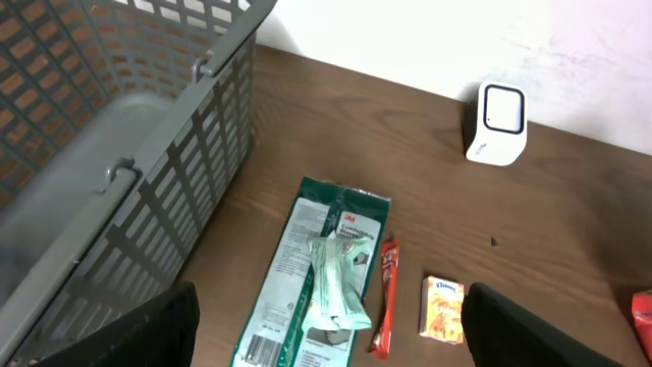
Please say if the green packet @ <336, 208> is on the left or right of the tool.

Should be right.

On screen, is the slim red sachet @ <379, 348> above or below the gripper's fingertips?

The slim red sachet @ <379, 348> appears below the gripper's fingertips in the image.

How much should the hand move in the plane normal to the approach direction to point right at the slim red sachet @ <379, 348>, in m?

Go 0.063 metres to the right and 0.283 metres down.

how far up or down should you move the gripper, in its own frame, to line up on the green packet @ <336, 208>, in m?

The up/down move of the end effector in its own frame that lines it up with the green packet @ <336, 208> is 0.179 metres down.

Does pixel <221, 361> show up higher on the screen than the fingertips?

No.

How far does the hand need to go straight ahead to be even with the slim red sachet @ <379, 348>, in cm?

20.1 centimetres from the fingertips.

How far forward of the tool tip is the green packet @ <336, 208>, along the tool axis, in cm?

35.8 centimetres ahead.

